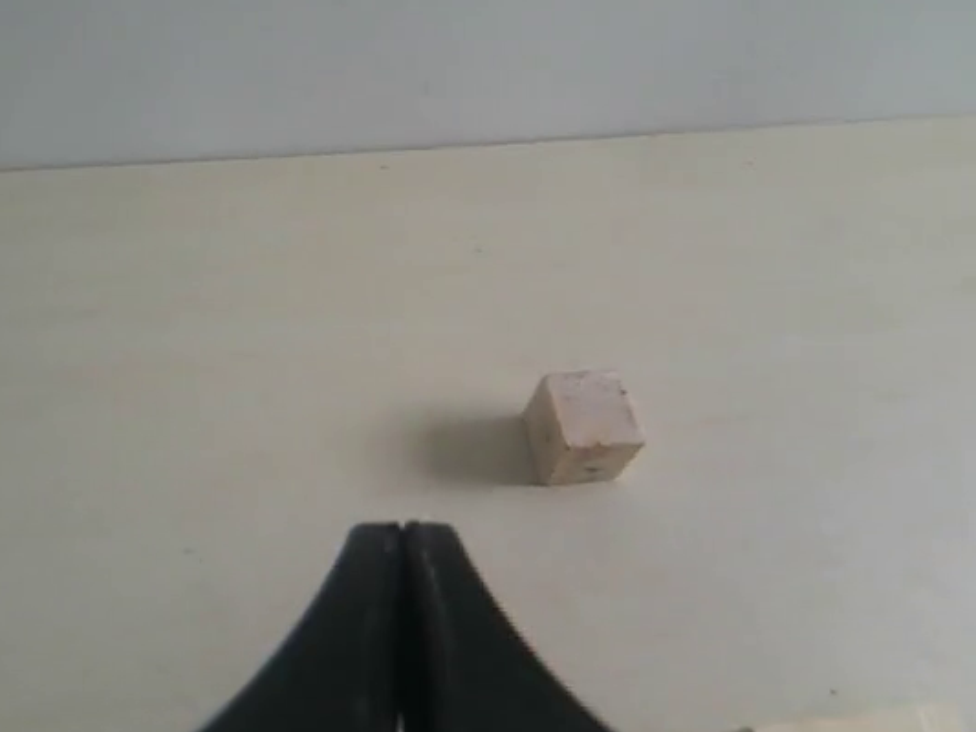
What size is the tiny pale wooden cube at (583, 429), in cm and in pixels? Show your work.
Physical size ≈ 5.3 cm
Endpoints: (569, 371), (596, 480)
Size in pixels = √((596 − 569)² + (480 − 371)²) = 112 px
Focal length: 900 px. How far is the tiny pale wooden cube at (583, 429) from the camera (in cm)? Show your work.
Distance = focal length × physical size / size in pixels = 900 × 5.3 / 112 = 42.6 cm
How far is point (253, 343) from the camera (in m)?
0.447
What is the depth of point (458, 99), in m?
0.517
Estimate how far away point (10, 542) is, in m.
0.376
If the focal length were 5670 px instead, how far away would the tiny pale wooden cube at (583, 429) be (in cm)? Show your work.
Distance = focal length × physical size / size in pixels = 5670 × 5.3 / 112 = 268.3 cm
